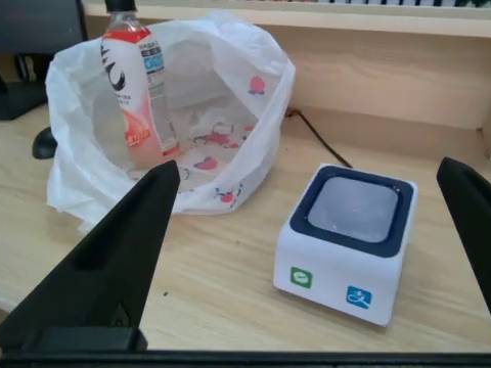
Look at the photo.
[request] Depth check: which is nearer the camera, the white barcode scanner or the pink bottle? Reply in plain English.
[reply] The white barcode scanner is the nearer one.
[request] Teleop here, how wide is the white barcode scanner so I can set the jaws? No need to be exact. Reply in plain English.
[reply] I'd estimate 10 centimetres.
